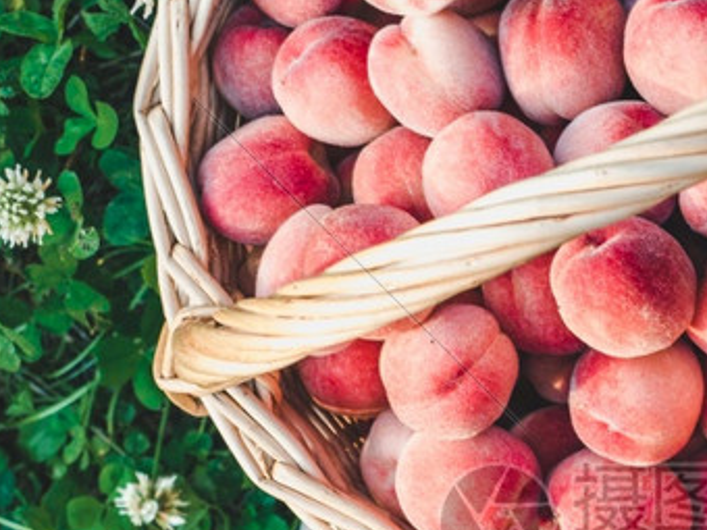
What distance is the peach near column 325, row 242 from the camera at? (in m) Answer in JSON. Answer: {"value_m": 0.809}
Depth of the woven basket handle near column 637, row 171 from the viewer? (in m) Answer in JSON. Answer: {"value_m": 0.689}
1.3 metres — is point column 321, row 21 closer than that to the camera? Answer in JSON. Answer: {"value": true}
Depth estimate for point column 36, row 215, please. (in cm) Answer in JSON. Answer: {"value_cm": 98.2}
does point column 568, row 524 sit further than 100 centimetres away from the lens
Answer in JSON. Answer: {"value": false}
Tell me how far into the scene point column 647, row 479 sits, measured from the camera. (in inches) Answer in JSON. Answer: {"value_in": 32.0}
